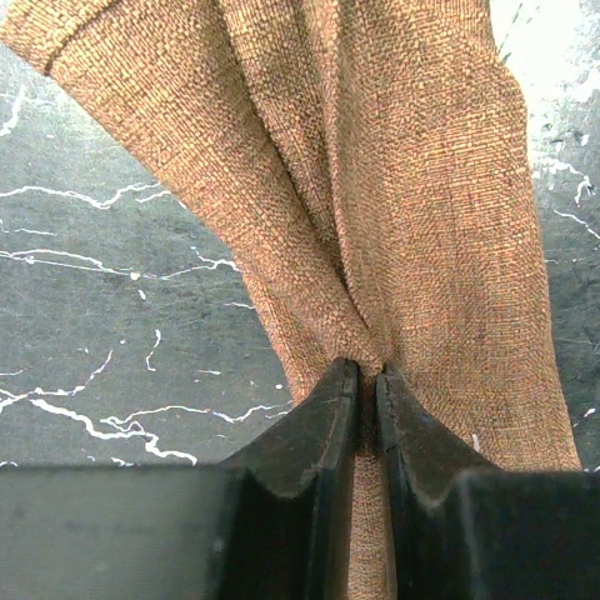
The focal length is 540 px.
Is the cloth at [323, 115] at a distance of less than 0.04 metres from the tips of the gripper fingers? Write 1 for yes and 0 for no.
0

